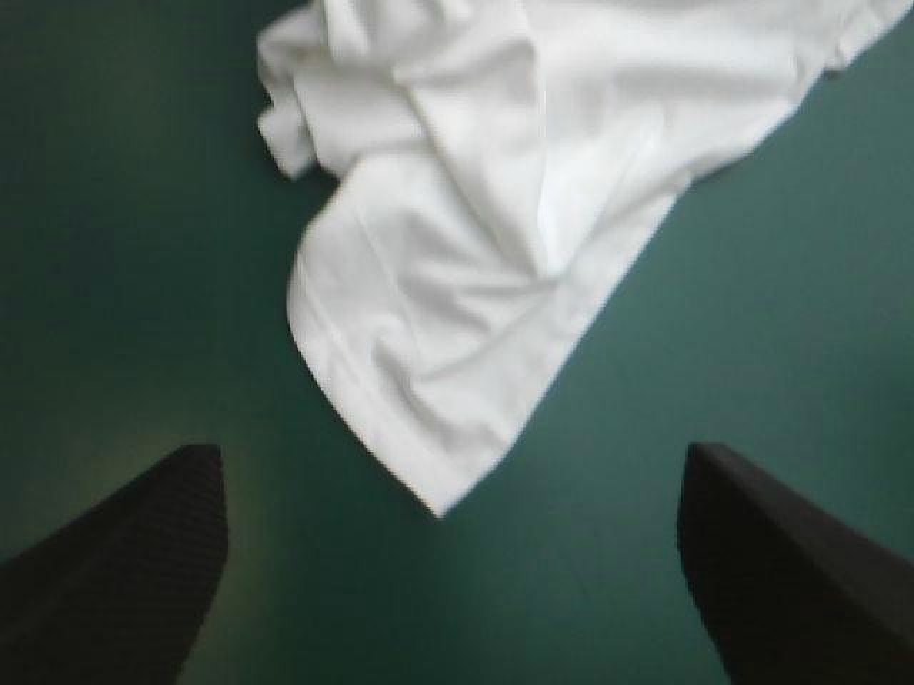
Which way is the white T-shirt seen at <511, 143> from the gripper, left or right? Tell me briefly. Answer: Pretty sure it's right.
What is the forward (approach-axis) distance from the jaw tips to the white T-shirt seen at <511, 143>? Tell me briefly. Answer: I'd say 0.27 m.
